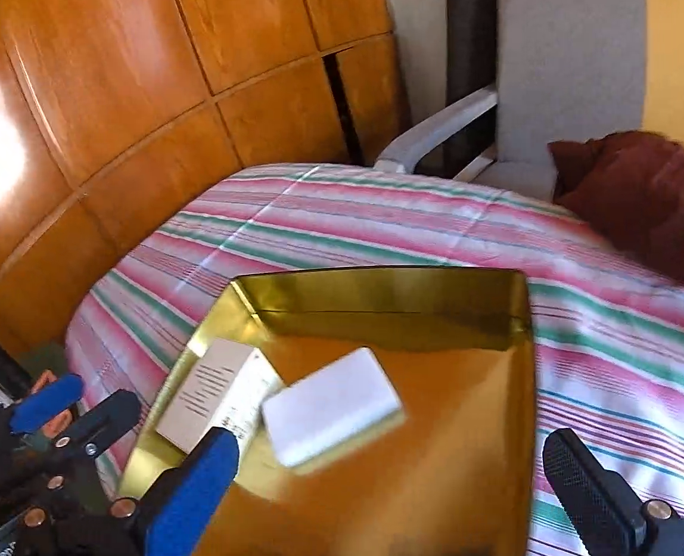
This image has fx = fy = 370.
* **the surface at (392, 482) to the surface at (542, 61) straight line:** 89.2 cm.
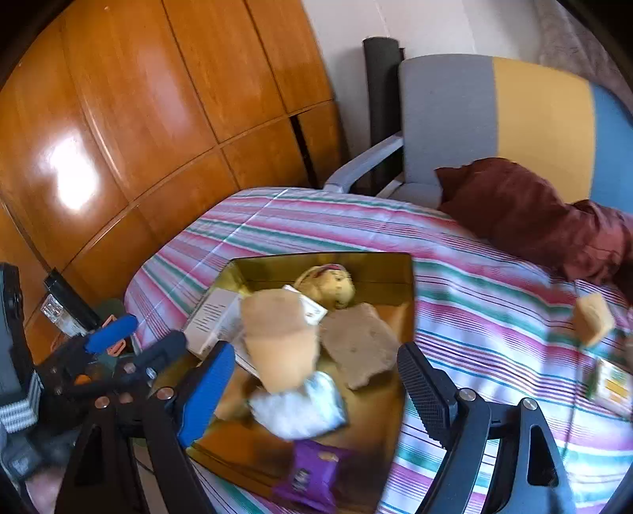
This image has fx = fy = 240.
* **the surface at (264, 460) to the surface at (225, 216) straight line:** 61.1 cm.
